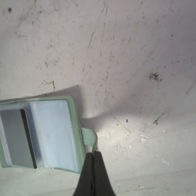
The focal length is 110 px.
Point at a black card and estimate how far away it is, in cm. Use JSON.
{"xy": [17, 137], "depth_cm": 16.3}
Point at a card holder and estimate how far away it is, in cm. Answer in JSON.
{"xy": [55, 132], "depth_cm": 15.0}
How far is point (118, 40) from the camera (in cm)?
12.3
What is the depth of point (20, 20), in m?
0.145
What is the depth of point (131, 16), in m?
0.116
